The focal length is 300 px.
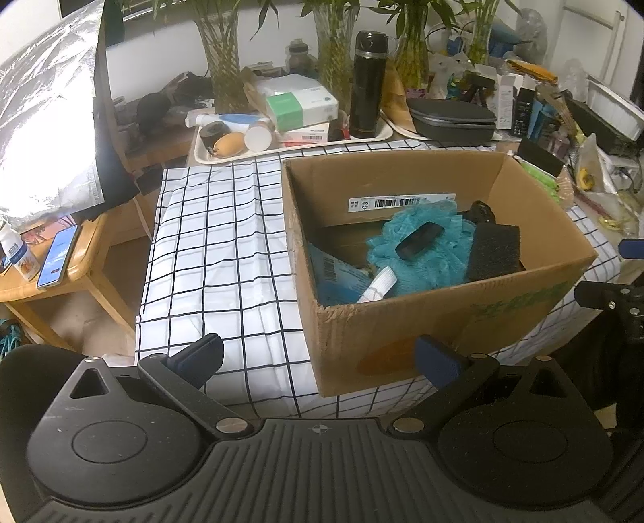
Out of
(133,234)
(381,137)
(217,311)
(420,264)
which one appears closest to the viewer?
(420,264)

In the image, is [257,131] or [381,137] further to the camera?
[381,137]

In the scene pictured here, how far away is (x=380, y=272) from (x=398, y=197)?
3.36 inches

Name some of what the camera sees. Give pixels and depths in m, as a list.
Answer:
- checked cloth (226, 250): 0.405 m

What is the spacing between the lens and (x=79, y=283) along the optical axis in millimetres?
445

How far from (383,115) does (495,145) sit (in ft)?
0.976

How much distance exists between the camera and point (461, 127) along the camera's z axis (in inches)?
21.32

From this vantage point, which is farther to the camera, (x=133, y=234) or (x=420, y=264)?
(x=133, y=234)

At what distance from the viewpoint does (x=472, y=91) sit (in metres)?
0.636

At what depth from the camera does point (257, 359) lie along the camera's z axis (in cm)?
30.5

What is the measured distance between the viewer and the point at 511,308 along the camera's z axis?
202 millimetres

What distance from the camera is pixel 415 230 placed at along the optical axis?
0.265 m

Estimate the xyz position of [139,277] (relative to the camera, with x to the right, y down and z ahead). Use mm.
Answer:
(-643, 35, 931)

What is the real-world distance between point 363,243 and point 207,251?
218mm

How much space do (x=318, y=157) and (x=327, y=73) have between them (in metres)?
0.493

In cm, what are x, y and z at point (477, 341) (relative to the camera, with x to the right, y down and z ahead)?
(14.2, 6.6, 23.4)

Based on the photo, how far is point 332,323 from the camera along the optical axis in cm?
16.0

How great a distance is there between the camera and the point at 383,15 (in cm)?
84.8
